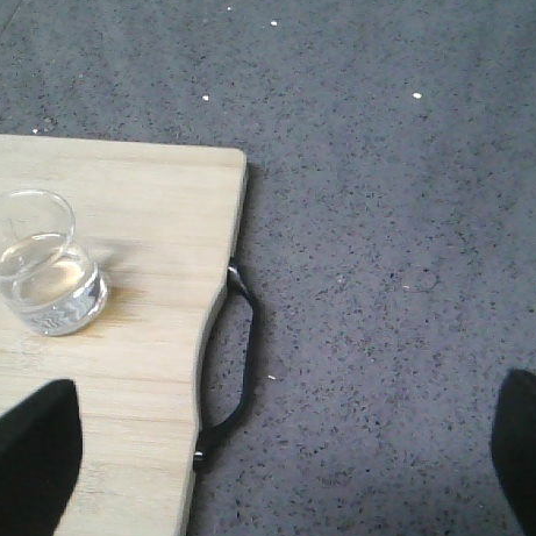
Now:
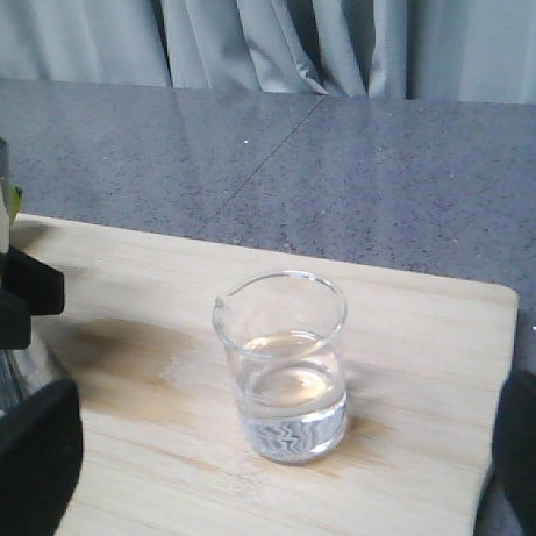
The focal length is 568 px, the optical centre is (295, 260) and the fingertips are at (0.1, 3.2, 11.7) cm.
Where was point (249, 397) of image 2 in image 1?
[14, 302]
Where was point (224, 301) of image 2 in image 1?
out of view
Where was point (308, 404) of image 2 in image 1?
[68, 291]
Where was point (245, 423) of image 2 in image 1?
[19, 317]
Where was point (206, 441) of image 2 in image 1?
out of view
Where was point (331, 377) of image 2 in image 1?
[83, 264]
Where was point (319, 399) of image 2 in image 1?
[76, 285]
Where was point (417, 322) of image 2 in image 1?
[163, 194]
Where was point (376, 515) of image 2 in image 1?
[130, 359]
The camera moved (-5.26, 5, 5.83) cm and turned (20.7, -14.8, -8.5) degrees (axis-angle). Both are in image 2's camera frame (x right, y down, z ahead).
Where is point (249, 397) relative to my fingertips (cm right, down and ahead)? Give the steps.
In image 1: (14, 302)
Lens distortion: small
With the camera's turn undone = (14, 302) rotated by (-20.7, 14.8, 8.5) degrees = (147, 477)
Disparity in x = 147 - 249 = -102 px
Pixels from centre = 147 - 295 = -148 px
Depth = (focal length · move right - pixels from centre · move ahead) / disparity = (568 · (-5.26) - (-148) · 5.83) / (-102) = (-2987.68 - (-862.84)) / (-102) = -2124.84 / (-102) = 20.8 cm
Right of the camera = (x - centre x) · depth / focal length = (249 - 295) · 20.8 / 568 = -1.7 cm
Down from the camera = (y - centre y) · depth / focal length = (397 - 260) · 20.8 / 568 = 5.0 cm
From the fingertips = (right, down, depth) - fingertips = (-1.7, 5.0, 20.8) - (0.1, 3.2, 11.7) = (-1.8, 1.8, 9.1) cm
Would closing now pinch that exact spot? no
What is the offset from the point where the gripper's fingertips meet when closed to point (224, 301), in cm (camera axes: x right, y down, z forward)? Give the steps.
In image 1: out of view, so can't triangulate
Estimated depth ≈ 21.7 cm
Right of the camera = (x - centre x) · depth / focal length = (224 - 295) · 21.7 / 568 = -2.7 cm
Down from the camera = (y - centre y) · depth / focal length = (301 - 260) · 21.7 / 568 = 1.6 cm
From the fingertips = (right, down, depth) - fingertips = (-2.7, 1.6, 21.7) - (0.1, 3.2, 11.7) = (-2.8, -1.6, 10.0) cm
Would closing now pinch that exact spot? no
